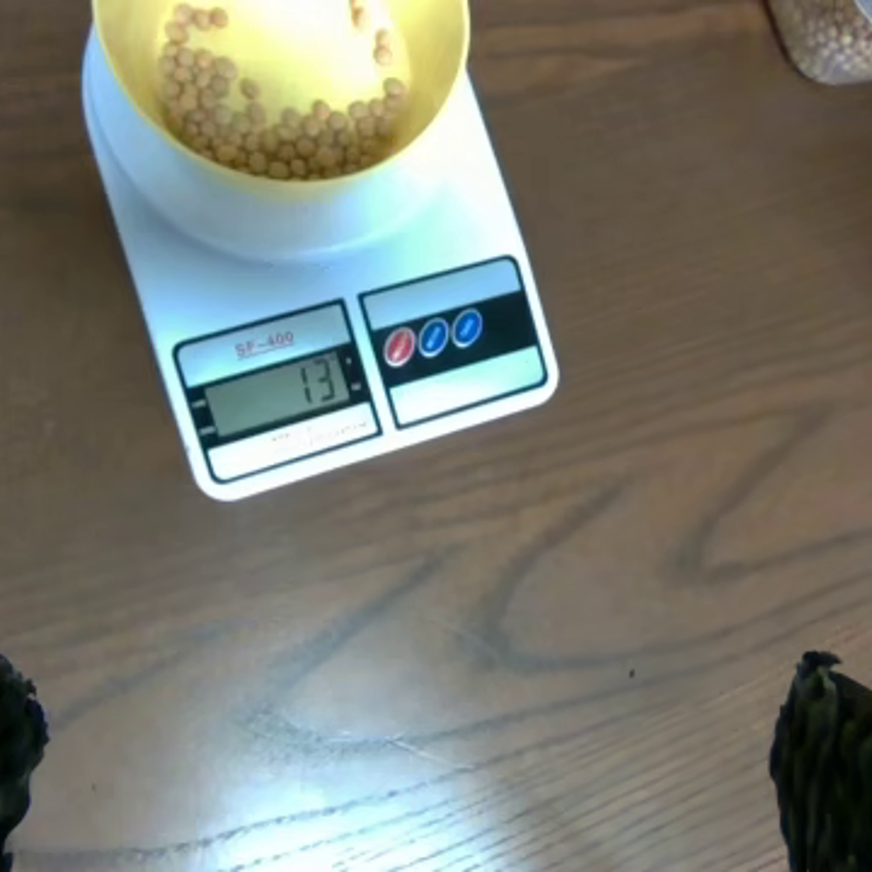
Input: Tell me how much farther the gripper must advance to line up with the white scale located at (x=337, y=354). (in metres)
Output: It's 0.219 metres.
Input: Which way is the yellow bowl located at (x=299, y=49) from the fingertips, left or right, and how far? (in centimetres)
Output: Looks like 4.3 centimetres to the left.
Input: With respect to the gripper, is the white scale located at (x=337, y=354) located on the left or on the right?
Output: The answer is left.
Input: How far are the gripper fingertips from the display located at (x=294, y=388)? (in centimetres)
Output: approx 21.9 centimetres
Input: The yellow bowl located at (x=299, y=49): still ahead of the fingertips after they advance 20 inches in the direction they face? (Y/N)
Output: N
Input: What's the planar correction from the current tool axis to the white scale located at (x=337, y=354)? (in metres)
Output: You'd move 0.030 metres to the left and 0.035 metres down.
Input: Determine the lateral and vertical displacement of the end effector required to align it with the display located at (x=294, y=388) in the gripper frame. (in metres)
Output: To center the display located at (x=294, y=388) on the tool axis, the gripper moves 0.046 metres to the left and 0.045 metres down.
